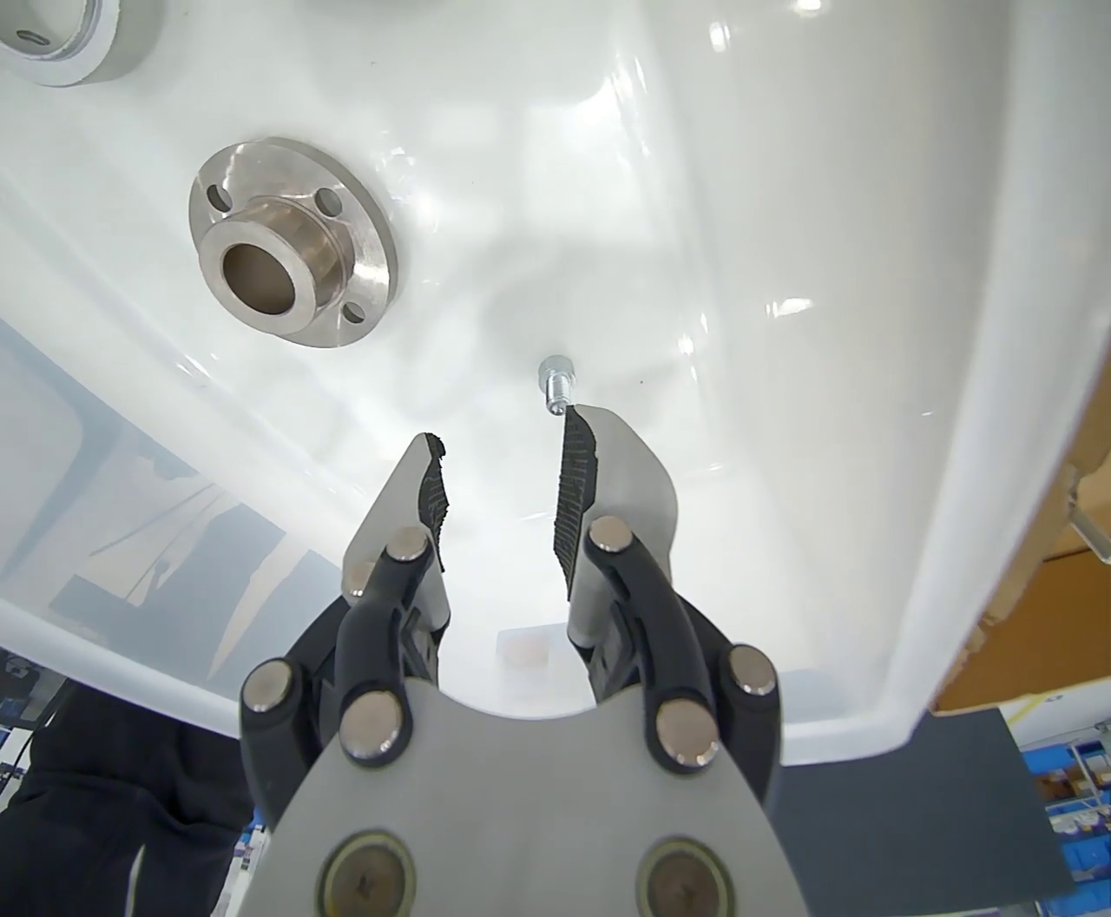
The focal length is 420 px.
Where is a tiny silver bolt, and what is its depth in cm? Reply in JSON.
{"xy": [555, 382], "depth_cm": 13.9}
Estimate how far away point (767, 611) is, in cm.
24.3
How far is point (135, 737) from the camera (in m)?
0.584
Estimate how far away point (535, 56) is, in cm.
8.8
